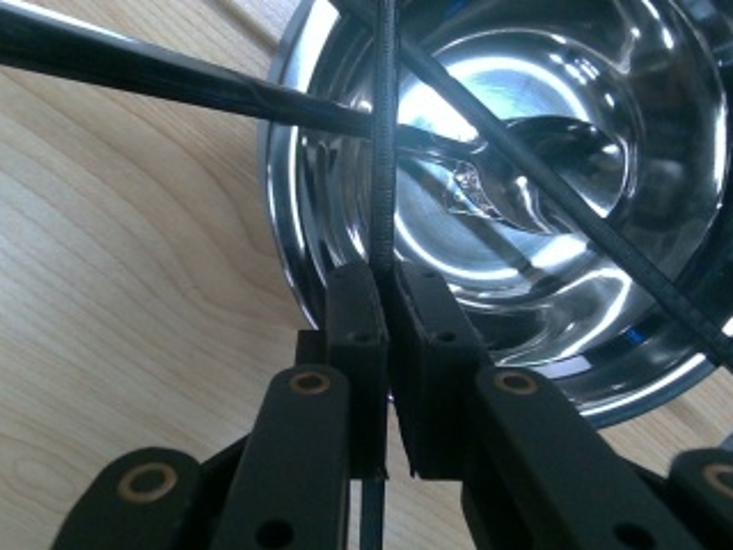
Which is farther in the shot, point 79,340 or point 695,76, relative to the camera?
point 79,340

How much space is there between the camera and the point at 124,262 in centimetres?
16.4

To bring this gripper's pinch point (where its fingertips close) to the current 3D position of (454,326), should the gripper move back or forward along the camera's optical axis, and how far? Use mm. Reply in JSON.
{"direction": "back", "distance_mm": 32}

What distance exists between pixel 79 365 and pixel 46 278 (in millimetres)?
33

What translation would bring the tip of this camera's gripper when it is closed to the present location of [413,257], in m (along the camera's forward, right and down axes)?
(0.055, 0.014, -0.012)

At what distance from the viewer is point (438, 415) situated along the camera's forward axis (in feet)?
0.253

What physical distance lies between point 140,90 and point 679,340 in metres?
0.145

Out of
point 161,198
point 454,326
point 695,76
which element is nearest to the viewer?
point 454,326

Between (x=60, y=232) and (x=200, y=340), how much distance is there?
59 mm

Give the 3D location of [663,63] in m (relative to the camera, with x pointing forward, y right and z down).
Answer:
(0.141, 0.081, -0.058)

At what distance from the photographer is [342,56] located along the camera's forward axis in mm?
93

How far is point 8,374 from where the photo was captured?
16.9 centimetres

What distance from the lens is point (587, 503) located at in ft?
0.168

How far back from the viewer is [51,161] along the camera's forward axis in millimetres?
154

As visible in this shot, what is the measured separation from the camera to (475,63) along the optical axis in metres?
0.143

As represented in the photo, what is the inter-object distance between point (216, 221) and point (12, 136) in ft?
0.228

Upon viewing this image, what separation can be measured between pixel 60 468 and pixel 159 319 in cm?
7.1

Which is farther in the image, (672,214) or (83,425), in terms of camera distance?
(83,425)

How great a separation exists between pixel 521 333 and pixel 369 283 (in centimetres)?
8.2

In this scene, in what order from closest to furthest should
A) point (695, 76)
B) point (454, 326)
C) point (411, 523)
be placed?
point (454, 326) < point (695, 76) < point (411, 523)

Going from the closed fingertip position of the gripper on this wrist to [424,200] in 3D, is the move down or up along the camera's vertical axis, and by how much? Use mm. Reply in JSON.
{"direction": "up", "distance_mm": 30}

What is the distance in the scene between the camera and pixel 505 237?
16.8 centimetres

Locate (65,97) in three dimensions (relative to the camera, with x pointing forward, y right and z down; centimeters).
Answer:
(15.1, -9.5, -5.6)

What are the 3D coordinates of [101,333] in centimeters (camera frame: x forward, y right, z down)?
(16.9, -9.3, 2.0)

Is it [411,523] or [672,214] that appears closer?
[672,214]

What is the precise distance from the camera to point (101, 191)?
0.519ft

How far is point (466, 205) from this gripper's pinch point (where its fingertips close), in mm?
66
